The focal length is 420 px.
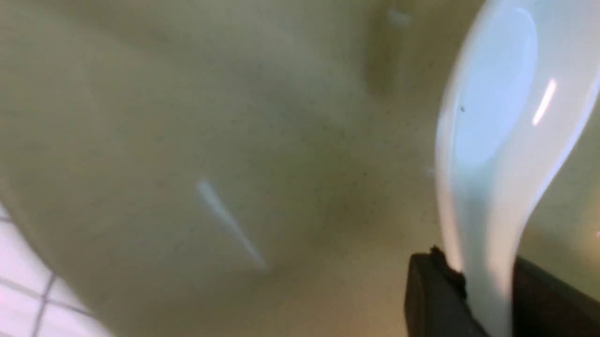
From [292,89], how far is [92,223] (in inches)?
4.40

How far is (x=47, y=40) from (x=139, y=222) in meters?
0.082

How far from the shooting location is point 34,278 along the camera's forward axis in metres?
0.221

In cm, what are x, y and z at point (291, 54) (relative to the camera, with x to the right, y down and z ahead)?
(-0.6, -4.4, 15.3)

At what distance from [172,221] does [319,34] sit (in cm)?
10.5

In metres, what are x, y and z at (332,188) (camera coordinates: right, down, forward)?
(0.009, 0.005, 0.172)

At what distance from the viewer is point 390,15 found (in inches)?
5.59

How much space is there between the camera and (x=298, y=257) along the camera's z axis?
18.6 centimetres

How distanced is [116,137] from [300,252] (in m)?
0.091

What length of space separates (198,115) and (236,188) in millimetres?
34

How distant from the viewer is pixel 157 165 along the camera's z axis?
182 millimetres

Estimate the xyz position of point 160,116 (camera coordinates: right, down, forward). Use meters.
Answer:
(-0.059, -0.024, 0.170)

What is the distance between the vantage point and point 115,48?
0.156 metres

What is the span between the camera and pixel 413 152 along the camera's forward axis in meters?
0.161

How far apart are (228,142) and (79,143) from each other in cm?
6.4

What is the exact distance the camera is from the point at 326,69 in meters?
0.153

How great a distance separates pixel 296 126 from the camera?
165mm

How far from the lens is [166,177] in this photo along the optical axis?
0.184 meters
